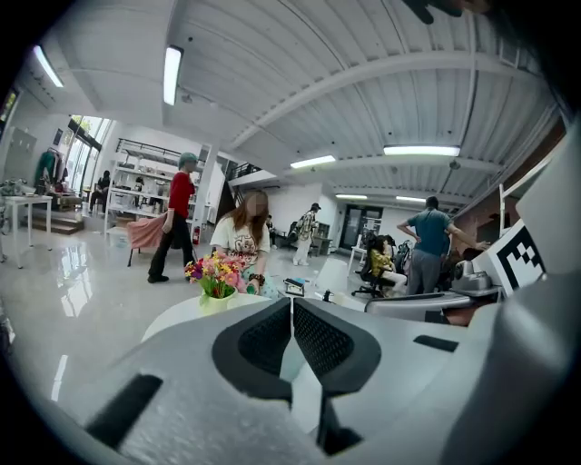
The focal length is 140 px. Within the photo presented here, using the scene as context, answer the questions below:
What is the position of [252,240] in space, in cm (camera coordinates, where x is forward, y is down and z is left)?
(103.1, 7.0, 29.6)

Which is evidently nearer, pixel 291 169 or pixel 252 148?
pixel 252 148

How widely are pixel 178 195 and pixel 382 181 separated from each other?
15.557ft

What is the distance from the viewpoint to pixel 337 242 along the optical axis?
5.303 m

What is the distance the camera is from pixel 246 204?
1009 mm

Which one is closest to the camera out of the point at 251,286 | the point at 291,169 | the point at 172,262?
the point at 251,286

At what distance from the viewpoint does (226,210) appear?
546.3cm

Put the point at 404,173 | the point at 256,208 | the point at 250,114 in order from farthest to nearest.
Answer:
1. the point at 404,173
2. the point at 250,114
3. the point at 256,208

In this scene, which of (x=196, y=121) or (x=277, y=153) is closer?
(x=196, y=121)

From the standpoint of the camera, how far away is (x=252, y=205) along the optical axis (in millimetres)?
1000

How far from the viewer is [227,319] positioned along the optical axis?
0.218 ft

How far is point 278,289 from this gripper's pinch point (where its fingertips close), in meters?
1.025

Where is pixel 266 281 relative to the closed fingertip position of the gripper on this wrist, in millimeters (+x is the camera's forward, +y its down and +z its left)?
(853, 314, 190)

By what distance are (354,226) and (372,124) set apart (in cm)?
368.1

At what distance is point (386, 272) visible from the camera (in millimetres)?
1820

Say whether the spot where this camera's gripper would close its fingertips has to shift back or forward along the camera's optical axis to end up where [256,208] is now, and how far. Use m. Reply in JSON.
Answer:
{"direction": "forward", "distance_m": 0.901}

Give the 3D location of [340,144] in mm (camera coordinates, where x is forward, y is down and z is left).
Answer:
(2519, -1824, -1047)

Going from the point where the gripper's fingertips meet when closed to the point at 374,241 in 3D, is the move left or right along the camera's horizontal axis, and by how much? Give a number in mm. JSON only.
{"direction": "right", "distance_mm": 1364}

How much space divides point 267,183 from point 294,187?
50.28 inches

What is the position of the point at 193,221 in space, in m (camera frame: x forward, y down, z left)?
(2.756, -0.229, 2.237)

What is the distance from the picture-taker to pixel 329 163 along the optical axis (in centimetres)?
323.9

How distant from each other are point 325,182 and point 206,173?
12.508 feet

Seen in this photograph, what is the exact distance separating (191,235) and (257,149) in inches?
110.62

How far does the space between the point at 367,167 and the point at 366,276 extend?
8.893 ft

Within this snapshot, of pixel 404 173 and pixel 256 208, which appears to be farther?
pixel 404 173

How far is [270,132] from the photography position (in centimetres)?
254.0

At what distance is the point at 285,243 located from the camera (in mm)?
5021
